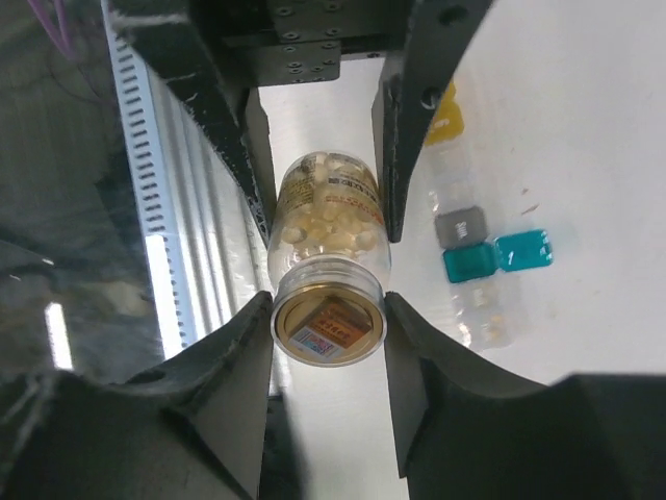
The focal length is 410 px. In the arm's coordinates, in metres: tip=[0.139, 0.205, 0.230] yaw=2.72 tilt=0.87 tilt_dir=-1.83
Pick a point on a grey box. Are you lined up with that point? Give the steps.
Grey box: pixel (461, 228)
Spot straight below the gripper: (330, 300)
Error right in the image ≈ 0.067 m
Error up in the image ≈ 0.032 m
Image right, in the arm's axes = (cos(yaw), sin(yaw)) = (cos(2.72), sin(2.72)) = (-0.912, 0.409)
Image up, in the arm's axes = (-sin(yaw), cos(yaw)) = (-0.409, -0.912)
Move = error right × image right + error up × image up = 0.067 × (-0.912, 0.409) + 0.032 × (-0.409, -0.912) = (-0.074, -0.002) m
New position = tip + move = (0.139, 0.205) + (-0.074, -0.002) = (0.065, 0.203) m
Length of the move = √((-0.074)² + (-0.002)²) = 0.074 m
Lined up (within 0.02 m)? 0.074 ≥ 0.02, so no
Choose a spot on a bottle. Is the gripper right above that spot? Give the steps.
Bottle: pixel (329, 254)
Spot straight below the gripper: (330, 300)
Error right in the image ≈ 0.001 m
Error up in the image ≈ 0.017 m
Image right, in the arm's axes = (cos(yaw), sin(yaw)) = (cos(2.72), sin(2.72)) = (-0.912, 0.409)
Image up, in the arm's axes = (-sin(yaw), cos(yaw)) = (-0.409, -0.912)
Move = error right × image right + error up × image up = 0.001 × (-0.912, 0.409) + 0.017 × (-0.409, -0.912) = (-0.008, -0.015) m
New position = tip + move = (0.139, 0.205) + (-0.008, -0.015) = (0.131, 0.190) m
Length of the move = √((-0.008)² + (-0.015)²) = 0.017 m
Lined up (within 0.02 m)? 0.017 < 0.02, so yes
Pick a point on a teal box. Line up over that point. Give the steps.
Teal box: pixel (523, 250)
Spot straight below the gripper: (330, 300)
Error right in the image ≈ 0.112 m
Error up in the image ≈ 0.014 m
Image right, in the arm's axes = (cos(yaw), sin(yaw)) = (cos(2.72), sin(2.72)) = (-0.912, 0.409)
Image up, in the arm's axes = (-sin(yaw), cos(yaw)) = (-0.409, -0.912)
Move = error right × image right + error up × image up = 0.112 × (-0.912, 0.409) + 0.014 × (-0.409, -0.912) = (-0.108, 0.033) m
New position = tip + move = (0.139, 0.205) + (-0.108, 0.033) = (0.031, 0.238) m
Length of the move = √((-0.108)² + 0.033²) = 0.113 m
Lined up to begin with (within 0.02 m)? 0.113 ≥ 0.02, so no
